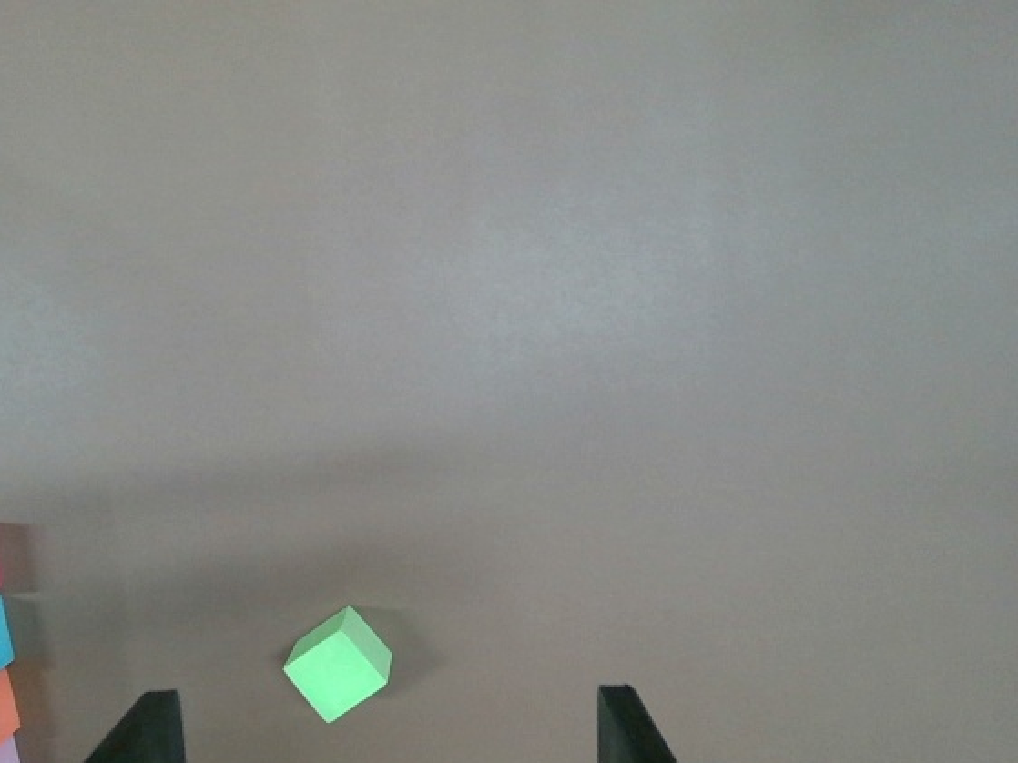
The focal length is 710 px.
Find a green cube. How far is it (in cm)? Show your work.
Pixel: (339, 663)
Edge pixels: (301, 691), (378, 637)
Size in pixels = √((378 - 301)² + (691 - 637)²) = 94 px
Actual size ≈ 7.7 cm
Distance = focal length × actual size / size in pixels = 710 × 7.7 / 94 = 58.2 cm
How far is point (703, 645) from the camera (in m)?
0.616
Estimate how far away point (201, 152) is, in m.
0.577
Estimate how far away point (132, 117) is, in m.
0.575
